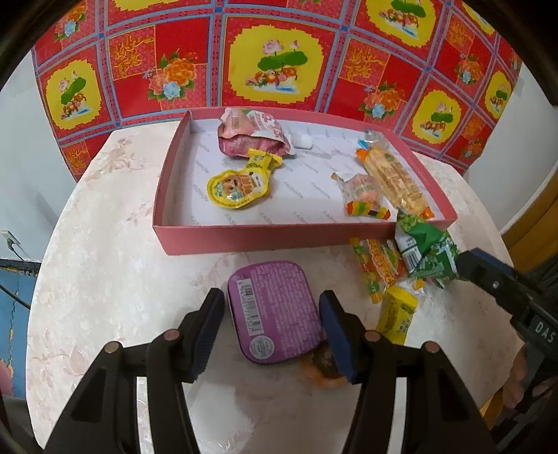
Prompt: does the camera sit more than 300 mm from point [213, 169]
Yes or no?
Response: No

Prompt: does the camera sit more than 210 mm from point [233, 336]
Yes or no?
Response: No

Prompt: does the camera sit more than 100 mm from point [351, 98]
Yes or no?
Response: Yes

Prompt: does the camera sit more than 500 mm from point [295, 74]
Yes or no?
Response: No

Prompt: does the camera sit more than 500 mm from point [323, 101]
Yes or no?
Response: No

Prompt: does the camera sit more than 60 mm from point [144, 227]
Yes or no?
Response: Yes

